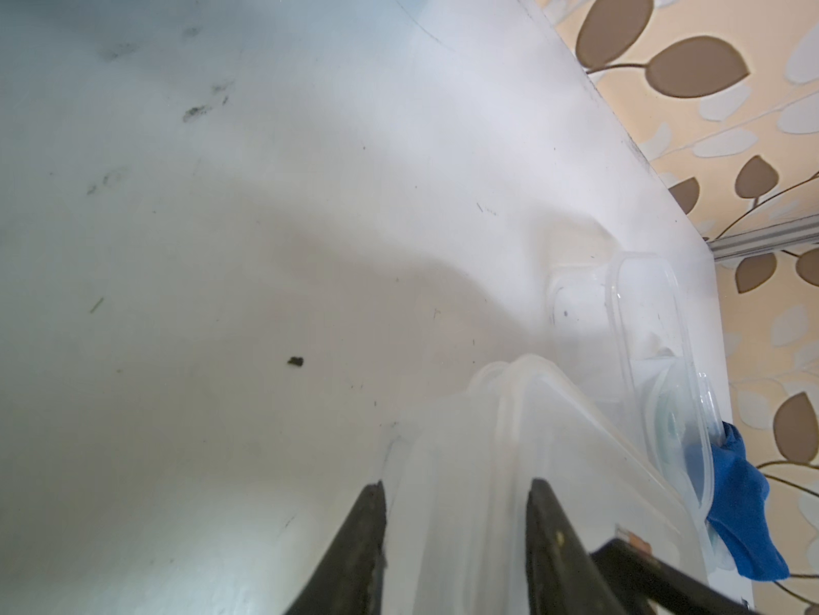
what's the forward distance to the blue cloth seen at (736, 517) from the fingertips along the gripper's pointing direction
Tell me briefly.
Around 6.9 in to go.
Identify whether the blue cloth is left or right of the gripper in the image. Tell me briefly.
I'd say right.
